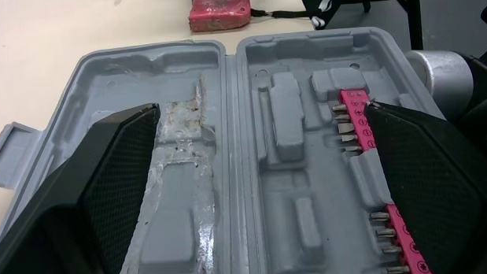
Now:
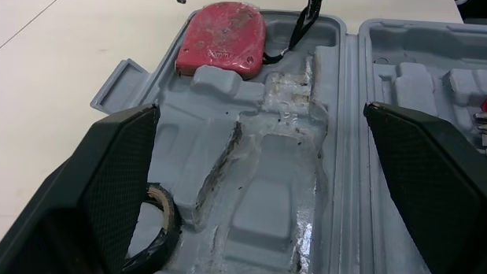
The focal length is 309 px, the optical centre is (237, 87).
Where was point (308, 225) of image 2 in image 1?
[210, 241]
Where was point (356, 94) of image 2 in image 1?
[237, 111]
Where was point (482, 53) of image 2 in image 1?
[336, 52]
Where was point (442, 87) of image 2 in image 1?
[309, 89]
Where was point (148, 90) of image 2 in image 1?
[41, 149]
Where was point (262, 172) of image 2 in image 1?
[164, 203]
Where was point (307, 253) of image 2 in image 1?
[211, 266]
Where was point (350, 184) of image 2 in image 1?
[240, 194]
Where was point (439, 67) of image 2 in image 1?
[307, 70]
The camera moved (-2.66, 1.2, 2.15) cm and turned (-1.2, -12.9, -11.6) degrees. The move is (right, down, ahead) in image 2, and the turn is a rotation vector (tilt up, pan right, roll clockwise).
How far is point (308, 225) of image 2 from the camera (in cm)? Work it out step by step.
Match in image 1: (210, 241)
Lens distortion: small
Without the rotation = (210, 241) rotated by (1.2, 12.9, 11.6) degrees = (250, 231)
Shift in x = 250 − 308 = -58 px
Pixels from centre = 250 − 237 = 13 px
Depth = (focal length × move right − pixels from centre × move ahead) / shift = (309 × (-2.66) − 13 × 2.15) / (-58) = (-821.94 − 27.95) / (-58) = -849.89 / (-58) = 14.7 cm
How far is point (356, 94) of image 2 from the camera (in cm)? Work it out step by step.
Match in image 1: (237, 111)
Lens distortion: small
Without the rotation = (237, 111) rotated by (1.2, 12.9, 11.6) degrees = (303, 112)
Shift in x = 303 − 356 = -53 px
Pixels from centre = 303 − 237 = 66 px
Depth = (focal length × move right − pixels from centre × move ahead) / shift = (309 × (-2.66) − 66 × 2.15) / (-53) = (-821.94 − 141.9) / (-53) = -963.84 / (-53) = 18.2 cm
